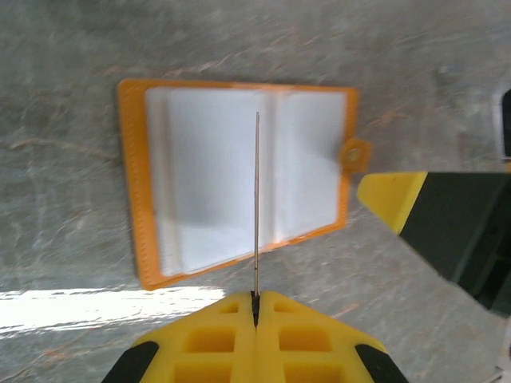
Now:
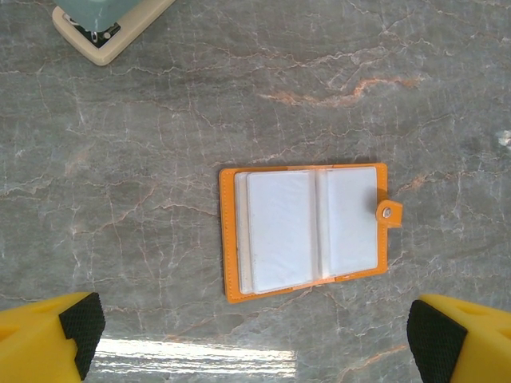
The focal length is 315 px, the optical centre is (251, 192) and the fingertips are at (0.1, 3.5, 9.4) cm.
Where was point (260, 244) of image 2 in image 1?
[192, 201]
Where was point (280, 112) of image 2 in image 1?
out of view
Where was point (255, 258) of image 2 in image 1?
[185, 222]
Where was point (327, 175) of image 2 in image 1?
[287, 100]
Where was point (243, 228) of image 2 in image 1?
[165, 179]
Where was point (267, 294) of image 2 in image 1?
[203, 272]
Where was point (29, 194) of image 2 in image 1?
out of view
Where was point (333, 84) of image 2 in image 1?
out of view
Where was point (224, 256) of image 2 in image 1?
[134, 224]
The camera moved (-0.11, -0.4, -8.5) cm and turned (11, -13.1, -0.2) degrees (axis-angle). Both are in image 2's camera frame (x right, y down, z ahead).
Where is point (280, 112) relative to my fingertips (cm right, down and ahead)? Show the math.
Same point in image 1: out of view, so can't triangulate
Depth by eye ≈ 26.0 cm
Right of the camera = (x - centre x) · depth / focal length = (280 - 251) · 26.0 / 315 = 2.4 cm
Down from the camera = (y - centre y) · depth / focal length = (112 - 192) · 26.0 / 315 = -6.6 cm
From the fingertips = (right, down, depth) - fingertips = (2.4, -6.6, 26.0) - (0.1, 3.5, 9.4) = (2.3, -10.1, 16.6) cm
Between the fingers? no
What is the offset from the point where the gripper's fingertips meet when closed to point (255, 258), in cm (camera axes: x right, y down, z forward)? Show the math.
Same point in image 1: (185, 222)
Lens distortion: small
With the camera's turn undone = (185, 222) rotated by (-11, 13.1, 0.2) degrees = (257, 284)
Parallax in y = 284 - 258 = 26 px
Pixels from centre = 284 - 192 = 92 px
Depth = (focal length · move down - pixels from centre · move ahead) / parallax = (315 · (-0.4) - 92 · (-8.5)) / 26 = (-126 - (-782)) / 26 = 656 / 26 = 25.2 cm
Right of the camera = (x - centre x) · depth / focal length = (255 - 251) · 25.2 / 315 = 0.3 cm
Down from the camera = (y - centre y) · depth / focal length = (258 - 192) · 25.2 / 315 = 5.3 cm
From the fingertips = (right, down, depth) - fingertips = (0.3, 5.3, 25.2) - (0.1, 3.5, 9.4) = (0.2, 1.8, 15.8) cm
Between the fingers? no
